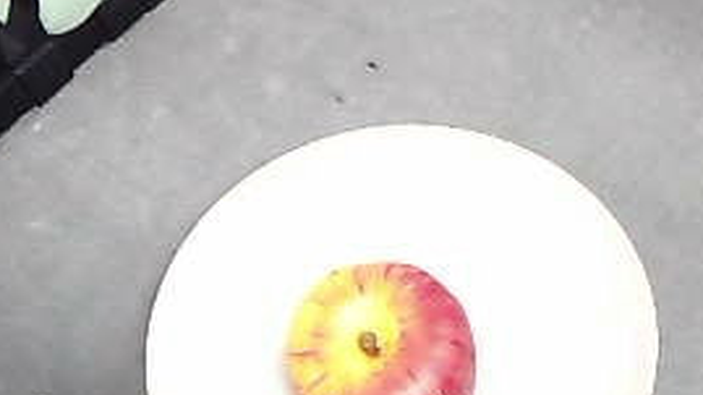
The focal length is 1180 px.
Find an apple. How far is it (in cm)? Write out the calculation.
Pixel: (377, 338)
Edge pixels: (286, 359), (474, 359)
Span in pixels = 474 − 286 = 188 px
Real span ≈ 7.2 cm
Depth = focal length × real span / span in pixels = 1180 × 7.2 / 188 = 45.2 cm
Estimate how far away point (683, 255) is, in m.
0.500
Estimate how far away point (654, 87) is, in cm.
54.1
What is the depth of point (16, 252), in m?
0.528
